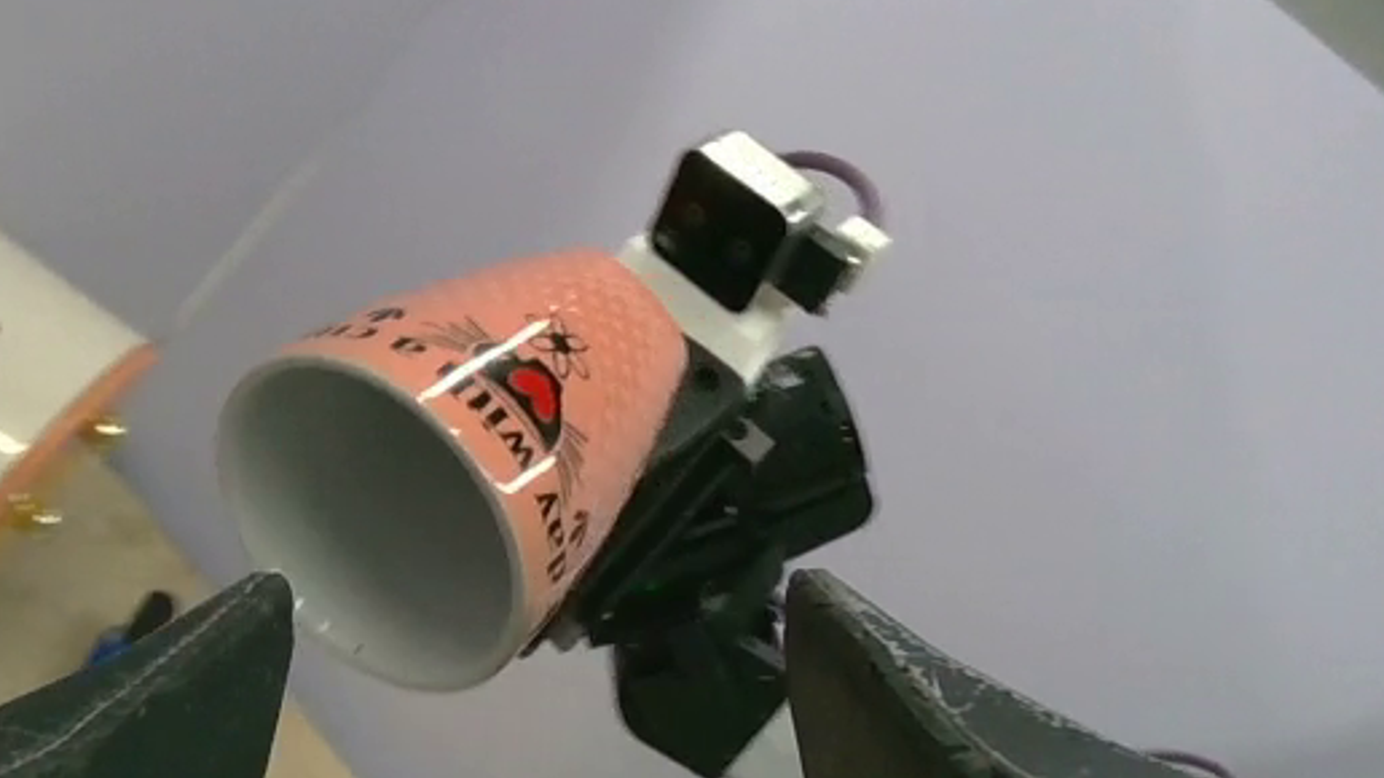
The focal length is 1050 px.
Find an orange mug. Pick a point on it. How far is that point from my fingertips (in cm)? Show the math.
Where the fingertips would meet: at (537, 592), depth ≈ 14.8 cm
Orange mug: at (494, 435), depth ≈ 16.6 cm
Ahead = object depth - fingertip depth = 16.6 - 14.8 = 1.8 cm
Right of the fingertips ≈ -0.8 cm
Down from the fingertips ≈ -2.2 cm
Straight-line distance = √(ahead² + right² + down²) = √(1.8² + (-0.8)² + (-2.2)²) = 3.0 cm
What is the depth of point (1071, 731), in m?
0.088
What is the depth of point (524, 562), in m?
0.170
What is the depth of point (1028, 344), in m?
0.772
